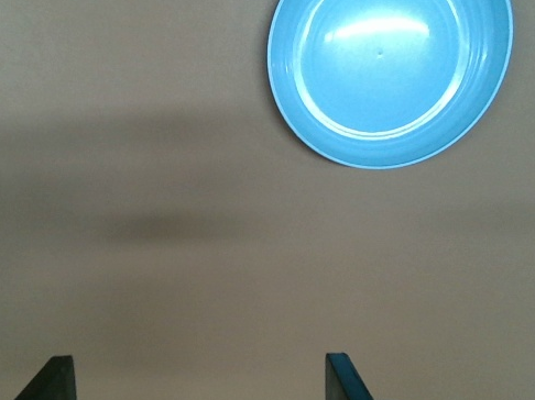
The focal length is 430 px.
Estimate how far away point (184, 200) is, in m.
0.431
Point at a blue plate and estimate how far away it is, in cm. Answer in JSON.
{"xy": [392, 35], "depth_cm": 36.4}
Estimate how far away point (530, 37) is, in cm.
36.0
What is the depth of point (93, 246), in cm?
45.5
